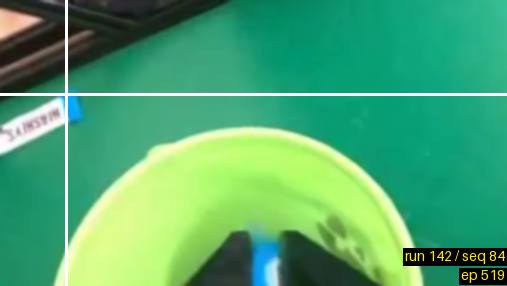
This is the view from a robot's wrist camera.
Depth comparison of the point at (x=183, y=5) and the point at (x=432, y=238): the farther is the point at (x=183, y=5).
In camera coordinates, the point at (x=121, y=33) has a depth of 45.0 cm.
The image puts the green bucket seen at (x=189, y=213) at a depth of 25.3 cm.
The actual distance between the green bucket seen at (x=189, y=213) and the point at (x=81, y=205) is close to 15.2 cm.
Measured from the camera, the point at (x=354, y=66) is 37.6 cm away.
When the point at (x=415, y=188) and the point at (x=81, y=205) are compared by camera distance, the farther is the point at (x=81, y=205).
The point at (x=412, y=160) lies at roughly 32.0 cm from the camera.
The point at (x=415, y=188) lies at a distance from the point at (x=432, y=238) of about 3.5 cm.
